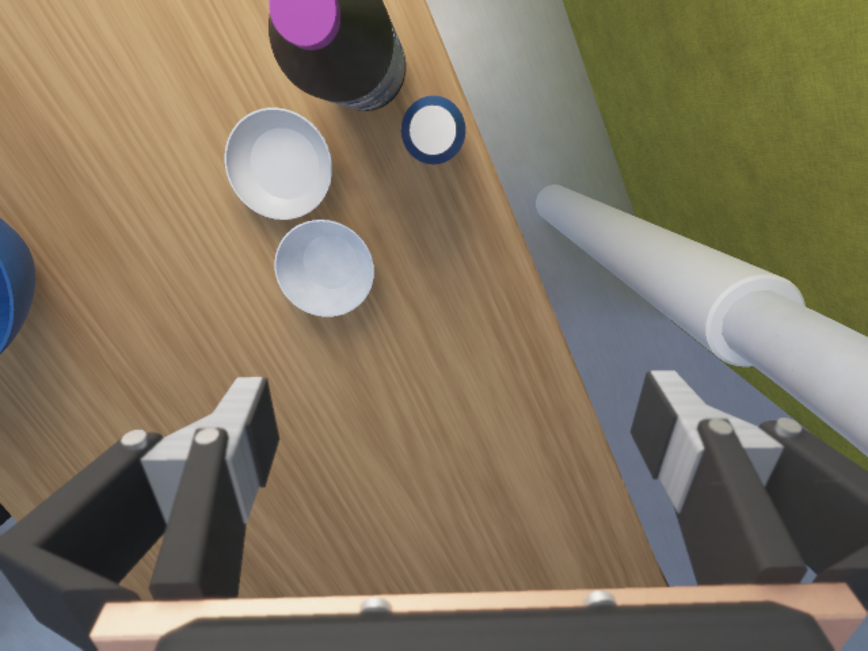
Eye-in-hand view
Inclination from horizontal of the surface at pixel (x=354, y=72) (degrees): 63
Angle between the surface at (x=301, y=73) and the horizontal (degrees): 63
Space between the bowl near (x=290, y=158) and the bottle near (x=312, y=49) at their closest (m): 0.026
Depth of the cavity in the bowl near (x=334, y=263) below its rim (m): 0.028
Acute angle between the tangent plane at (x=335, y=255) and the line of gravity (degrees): 90
